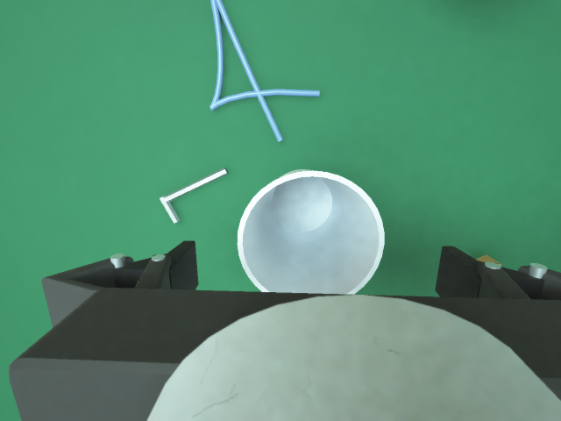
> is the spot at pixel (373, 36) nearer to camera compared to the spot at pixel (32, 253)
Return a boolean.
True
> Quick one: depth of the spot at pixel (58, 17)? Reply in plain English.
The spot at pixel (58, 17) lies at roughly 0.231 meters from the camera.
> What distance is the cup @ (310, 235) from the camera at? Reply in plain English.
Seen from the camera, the cup @ (310, 235) lies at a depth of 0.261 meters.
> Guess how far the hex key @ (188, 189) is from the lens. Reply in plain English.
The distance from the camera to the hex key @ (188, 189) is 0.259 meters.
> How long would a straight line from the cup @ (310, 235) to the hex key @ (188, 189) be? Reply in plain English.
The real-world distance between the cup @ (310, 235) and the hex key @ (188, 189) is approximately 0.113 meters.
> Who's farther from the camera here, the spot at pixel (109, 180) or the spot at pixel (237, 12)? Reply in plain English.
Seen from the camera, of the spot at pixel (109, 180) and the spot at pixel (237, 12) the further one is the spot at pixel (109, 180).
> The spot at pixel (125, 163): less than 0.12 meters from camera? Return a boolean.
False
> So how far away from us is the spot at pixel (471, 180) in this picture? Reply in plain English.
The depth of the spot at pixel (471, 180) is 0.258 meters.
